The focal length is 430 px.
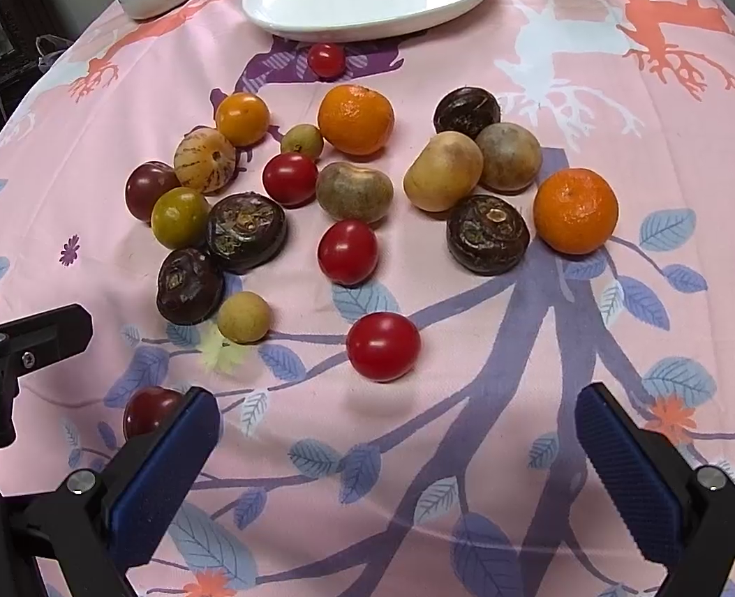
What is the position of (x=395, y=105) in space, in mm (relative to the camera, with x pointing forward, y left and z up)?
(277, -18, 134)

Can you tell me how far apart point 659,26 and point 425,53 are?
0.232 m

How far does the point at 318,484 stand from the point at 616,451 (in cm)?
13.4

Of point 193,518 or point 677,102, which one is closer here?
point 193,518

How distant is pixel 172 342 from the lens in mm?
223

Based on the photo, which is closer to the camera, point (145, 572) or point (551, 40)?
point (145, 572)

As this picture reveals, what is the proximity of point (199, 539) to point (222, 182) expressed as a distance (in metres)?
0.209

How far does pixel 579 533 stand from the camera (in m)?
0.151

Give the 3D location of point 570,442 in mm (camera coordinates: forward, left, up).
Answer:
(169, -89, -66)

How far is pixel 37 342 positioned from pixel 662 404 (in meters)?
0.256

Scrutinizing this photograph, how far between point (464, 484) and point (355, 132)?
0.195 metres

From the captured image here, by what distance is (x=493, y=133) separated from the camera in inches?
8.53

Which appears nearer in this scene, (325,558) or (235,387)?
(325,558)

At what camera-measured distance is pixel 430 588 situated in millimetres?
153

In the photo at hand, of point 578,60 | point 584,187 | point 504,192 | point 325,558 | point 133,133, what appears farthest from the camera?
point 133,133

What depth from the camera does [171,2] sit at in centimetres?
42.7

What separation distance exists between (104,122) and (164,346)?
0.885 ft

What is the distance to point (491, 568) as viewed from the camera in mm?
153

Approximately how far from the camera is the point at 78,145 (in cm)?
33.1

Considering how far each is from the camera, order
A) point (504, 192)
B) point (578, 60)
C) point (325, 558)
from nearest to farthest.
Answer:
point (325, 558) → point (504, 192) → point (578, 60)

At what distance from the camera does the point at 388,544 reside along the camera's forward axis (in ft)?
0.541

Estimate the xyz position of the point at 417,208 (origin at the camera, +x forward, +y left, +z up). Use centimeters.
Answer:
(23.7, -2.8, 5.0)

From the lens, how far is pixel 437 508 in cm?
16.9
